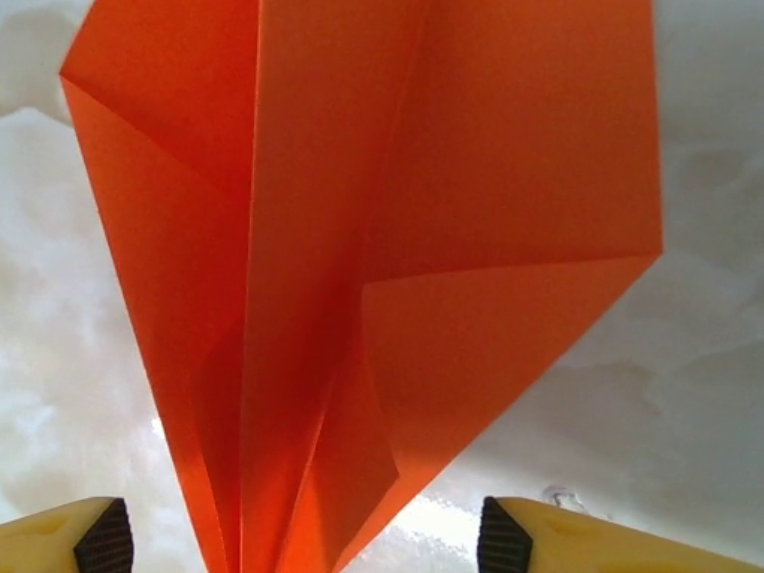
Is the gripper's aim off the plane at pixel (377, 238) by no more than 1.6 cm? no
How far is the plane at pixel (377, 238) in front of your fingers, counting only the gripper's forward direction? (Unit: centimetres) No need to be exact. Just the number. 4
